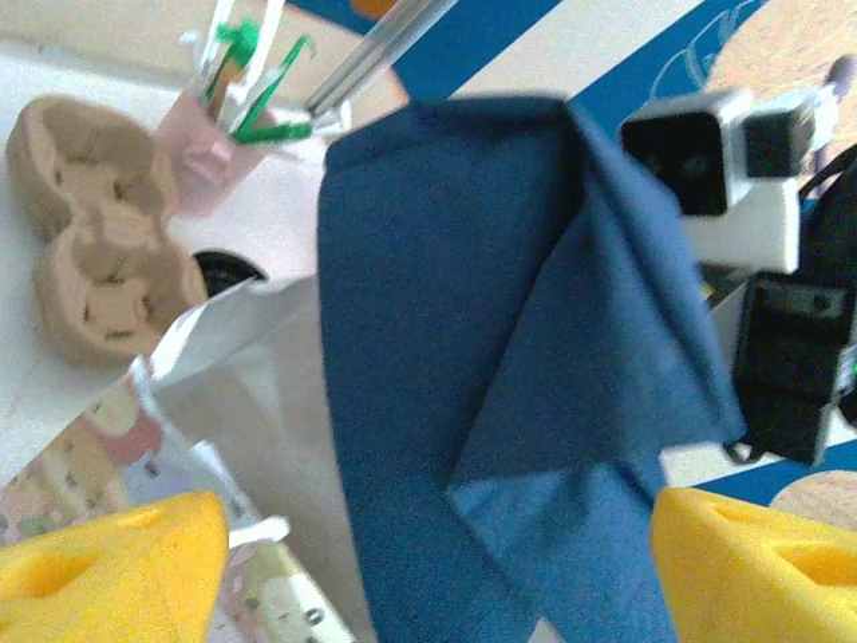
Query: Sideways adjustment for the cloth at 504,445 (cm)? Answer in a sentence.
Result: The left/right gap between the gripper fingers and the cloth at 504,445 measures 1.7 cm to the right.
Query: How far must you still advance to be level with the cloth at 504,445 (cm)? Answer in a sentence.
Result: Along the tool axis, the cloth at 504,445 sits beyond the tool tip by 4.0 cm.
